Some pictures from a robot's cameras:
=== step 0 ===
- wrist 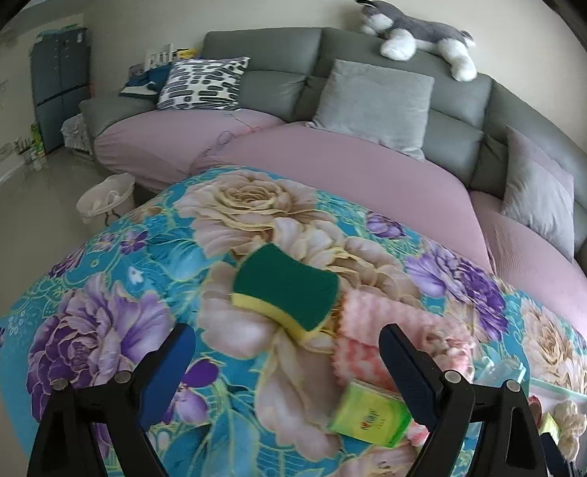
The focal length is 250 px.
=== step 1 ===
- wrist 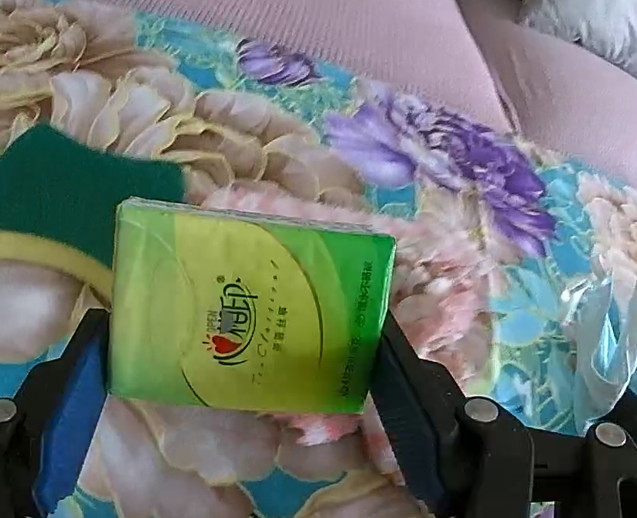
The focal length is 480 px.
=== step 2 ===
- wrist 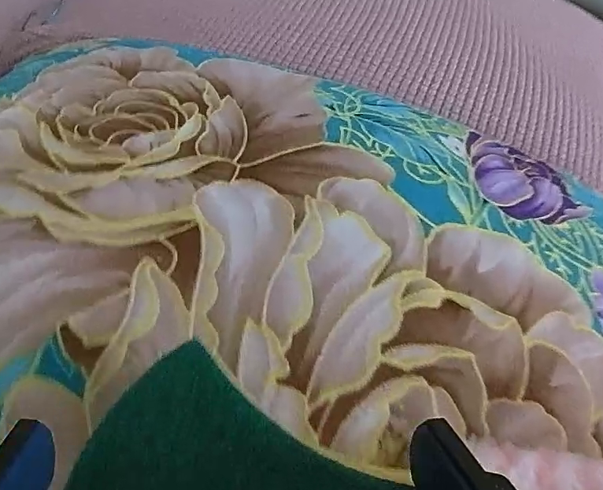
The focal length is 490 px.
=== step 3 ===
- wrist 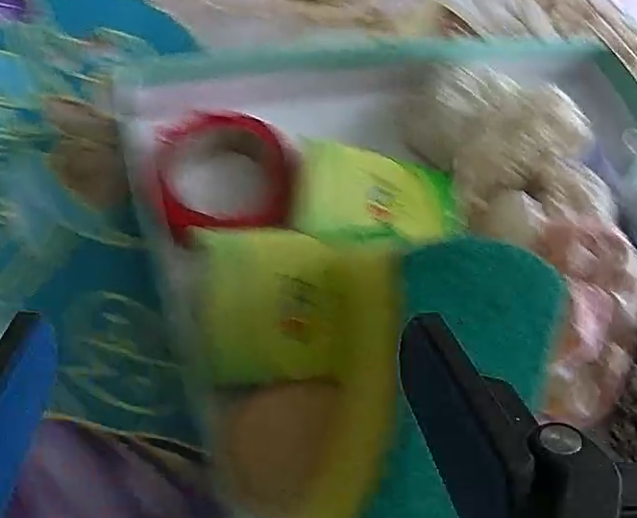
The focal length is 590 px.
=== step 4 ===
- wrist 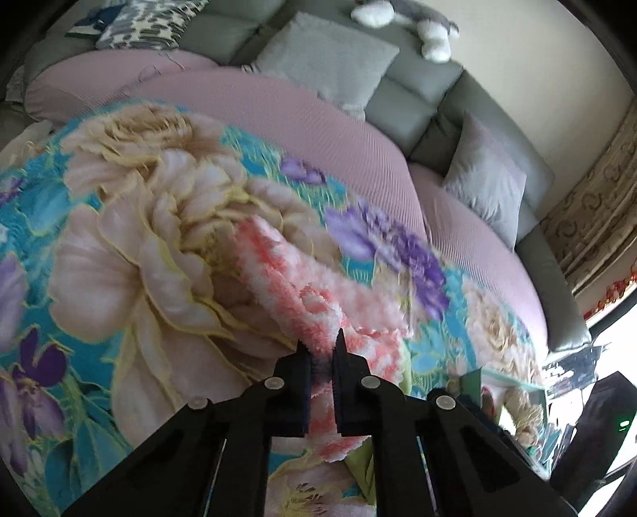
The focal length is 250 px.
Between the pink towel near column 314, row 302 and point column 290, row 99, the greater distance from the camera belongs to point column 290, row 99.
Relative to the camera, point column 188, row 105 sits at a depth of 12 in.
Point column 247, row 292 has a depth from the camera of 7 in.
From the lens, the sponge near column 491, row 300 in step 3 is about 7 in away.
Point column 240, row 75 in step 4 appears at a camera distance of 18 in.
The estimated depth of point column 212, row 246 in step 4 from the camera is 7 in.
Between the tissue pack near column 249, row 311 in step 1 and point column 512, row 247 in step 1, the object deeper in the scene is point column 512, row 247 in step 1.
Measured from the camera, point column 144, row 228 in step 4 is 6 in away.
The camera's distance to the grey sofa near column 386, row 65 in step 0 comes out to 30 in.
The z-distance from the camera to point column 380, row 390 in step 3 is 6 in.
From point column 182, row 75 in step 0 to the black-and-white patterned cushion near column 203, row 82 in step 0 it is 5 in.
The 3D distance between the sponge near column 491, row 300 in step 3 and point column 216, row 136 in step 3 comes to 5 in.
